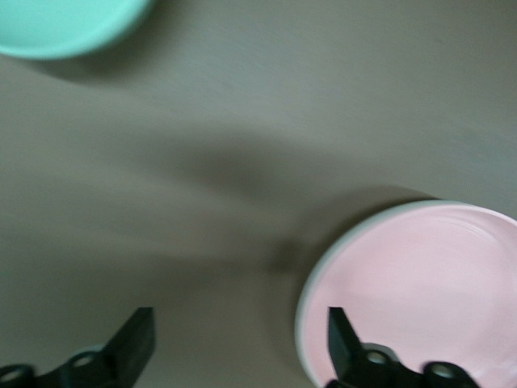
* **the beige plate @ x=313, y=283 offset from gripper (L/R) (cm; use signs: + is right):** 4.9
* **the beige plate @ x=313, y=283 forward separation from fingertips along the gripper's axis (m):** 0.063
